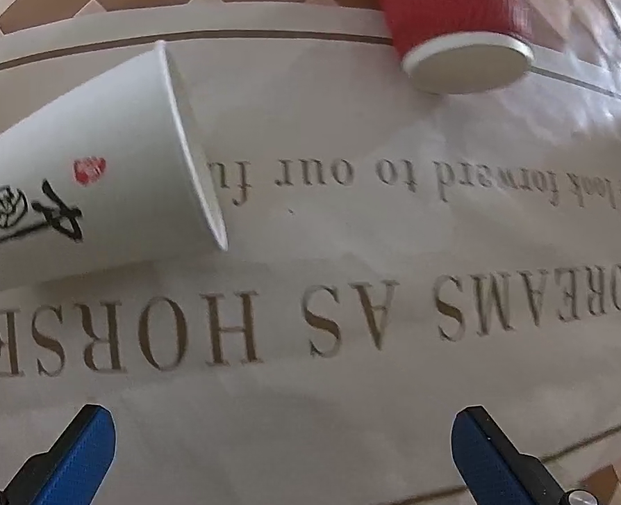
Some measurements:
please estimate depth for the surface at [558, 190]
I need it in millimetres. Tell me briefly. The surface at [558, 190] appears at a camera distance of 219 mm.
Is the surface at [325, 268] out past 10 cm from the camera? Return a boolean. true
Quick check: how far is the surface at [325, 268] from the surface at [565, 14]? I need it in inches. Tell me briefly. The real-world distance between the surface at [325, 268] and the surface at [565, 14] is approximately 11 in.
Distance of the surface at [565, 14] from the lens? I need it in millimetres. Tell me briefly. The surface at [565, 14] is at a depth of 256 mm.
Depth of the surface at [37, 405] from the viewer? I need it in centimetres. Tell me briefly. The camera is separated from the surface at [37, 405] by 15 cm.
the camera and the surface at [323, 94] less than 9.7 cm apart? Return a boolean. false
